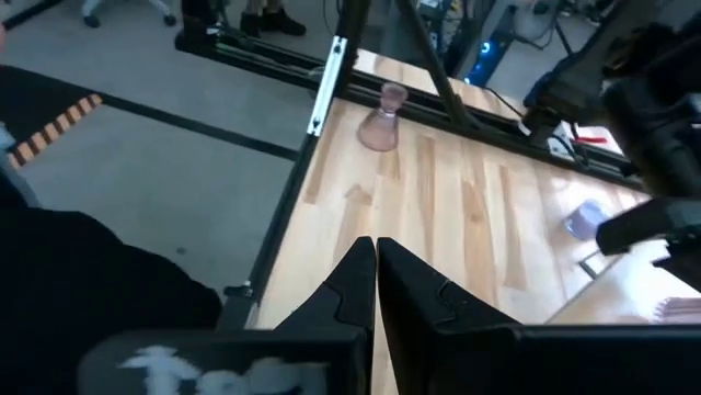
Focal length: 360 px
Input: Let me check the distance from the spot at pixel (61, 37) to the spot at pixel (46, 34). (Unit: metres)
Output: About 0.07m.
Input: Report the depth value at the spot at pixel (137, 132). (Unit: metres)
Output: About 1.55m.
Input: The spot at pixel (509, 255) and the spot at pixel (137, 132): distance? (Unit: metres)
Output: About 1.60m.
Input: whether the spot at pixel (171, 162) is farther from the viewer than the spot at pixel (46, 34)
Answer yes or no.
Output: No.
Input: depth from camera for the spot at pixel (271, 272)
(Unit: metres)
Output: About 0.40m.
